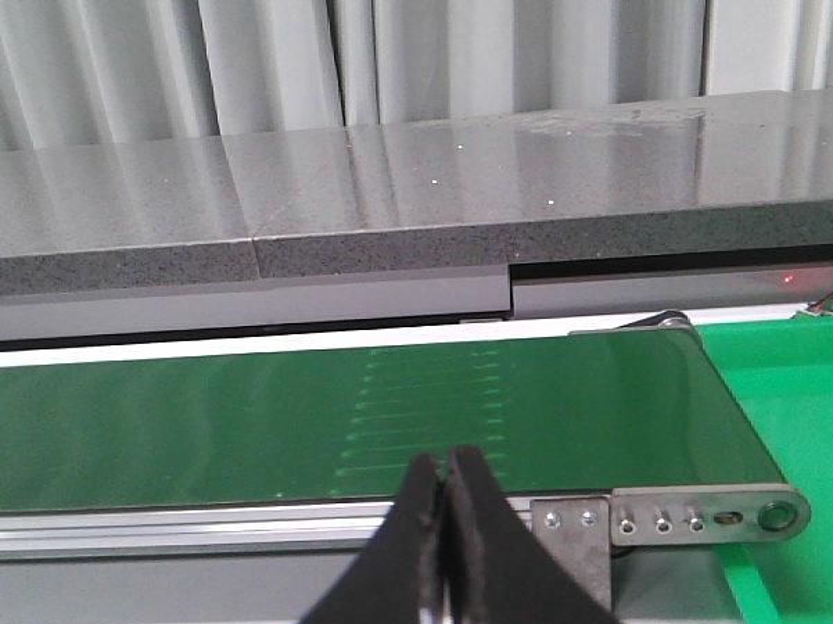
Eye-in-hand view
<question>Q: lateral offset of the green bin seen at column 818, row 418 from the end effector's fingertips. Measure in m. Roughly is fine.</question>
<answer>0.24 right</answer>
<question>What's the approach distance from the fingertips to the green bin seen at column 818, row 418? Measure in m. Roughly is fine. Digits only.</question>
<answer>0.28</answer>
